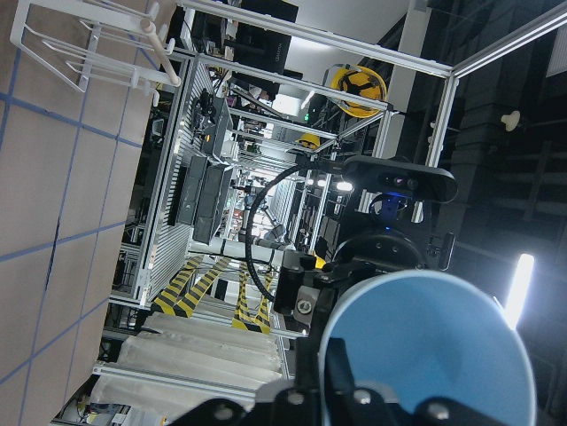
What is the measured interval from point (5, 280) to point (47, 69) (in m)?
0.347

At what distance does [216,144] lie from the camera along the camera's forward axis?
2.307 meters

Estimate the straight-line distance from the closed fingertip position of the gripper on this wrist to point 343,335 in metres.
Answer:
0.038

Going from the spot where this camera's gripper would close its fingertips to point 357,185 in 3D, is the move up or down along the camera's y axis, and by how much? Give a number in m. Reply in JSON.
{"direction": "up", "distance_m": 0.080}

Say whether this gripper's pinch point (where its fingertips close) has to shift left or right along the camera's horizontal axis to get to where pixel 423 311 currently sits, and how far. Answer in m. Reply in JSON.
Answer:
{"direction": "right", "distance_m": 0.052}

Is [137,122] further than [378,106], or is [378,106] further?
[378,106]

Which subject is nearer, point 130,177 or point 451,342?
point 451,342

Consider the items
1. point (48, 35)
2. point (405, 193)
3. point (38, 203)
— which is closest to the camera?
point (405, 193)

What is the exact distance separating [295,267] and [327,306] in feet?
0.117

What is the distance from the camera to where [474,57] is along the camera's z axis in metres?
1.176

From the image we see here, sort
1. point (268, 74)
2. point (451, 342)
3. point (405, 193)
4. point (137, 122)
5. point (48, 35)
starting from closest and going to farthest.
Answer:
1. point (451, 342)
2. point (405, 193)
3. point (48, 35)
4. point (137, 122)
5. point (268, 74)

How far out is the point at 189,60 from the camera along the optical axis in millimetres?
1757

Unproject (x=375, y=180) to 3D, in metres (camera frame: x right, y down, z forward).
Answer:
(0.068, -0.026, 0.311)

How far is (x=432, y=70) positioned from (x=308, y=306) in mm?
1275

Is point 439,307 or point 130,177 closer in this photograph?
point 439,307

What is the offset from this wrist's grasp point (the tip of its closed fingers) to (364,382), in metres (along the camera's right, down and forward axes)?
(0.025, 0.022, 0.034)

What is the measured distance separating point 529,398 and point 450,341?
0.037 meters

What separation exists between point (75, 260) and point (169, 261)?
135.2 centimetres

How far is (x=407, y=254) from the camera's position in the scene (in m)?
0.289

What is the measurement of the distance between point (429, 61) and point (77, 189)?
1.079 metres

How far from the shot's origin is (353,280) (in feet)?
0.799

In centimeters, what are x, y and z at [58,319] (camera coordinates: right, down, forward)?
(-51.5, 23.6, 93.0)

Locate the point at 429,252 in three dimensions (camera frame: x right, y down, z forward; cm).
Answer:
(10.8, 2.8, 31.1)

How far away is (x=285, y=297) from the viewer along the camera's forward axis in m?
0.234

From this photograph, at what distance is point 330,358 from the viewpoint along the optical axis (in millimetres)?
138

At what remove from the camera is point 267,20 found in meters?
1.241

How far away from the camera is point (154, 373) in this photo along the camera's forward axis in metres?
1.463
